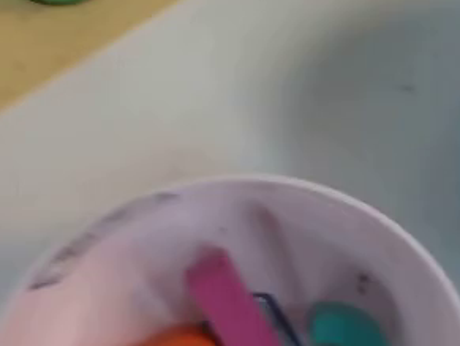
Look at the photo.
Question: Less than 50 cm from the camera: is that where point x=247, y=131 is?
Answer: Yes.

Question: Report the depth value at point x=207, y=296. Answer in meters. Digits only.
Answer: 0.251

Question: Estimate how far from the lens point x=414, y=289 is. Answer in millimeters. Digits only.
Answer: 234

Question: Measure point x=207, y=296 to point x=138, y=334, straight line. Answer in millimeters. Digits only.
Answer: 26

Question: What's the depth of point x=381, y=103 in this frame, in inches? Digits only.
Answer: 10.1

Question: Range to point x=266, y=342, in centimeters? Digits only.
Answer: 25.3

